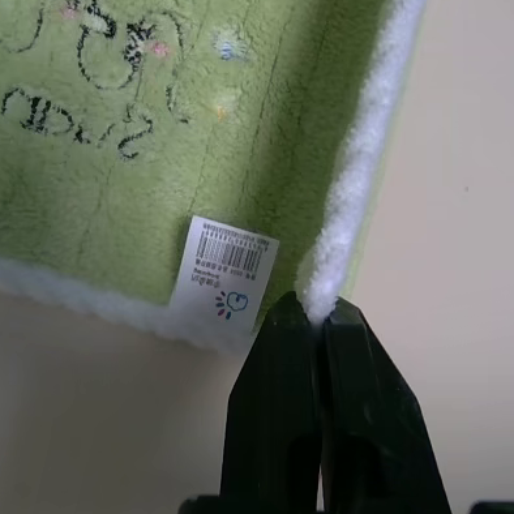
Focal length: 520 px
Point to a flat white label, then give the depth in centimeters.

(225, 268), 13cm

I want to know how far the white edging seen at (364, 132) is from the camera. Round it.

11cm.

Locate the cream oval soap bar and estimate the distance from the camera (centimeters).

Cream oval soap bar not visible.

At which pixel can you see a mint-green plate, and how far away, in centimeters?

Not in view.

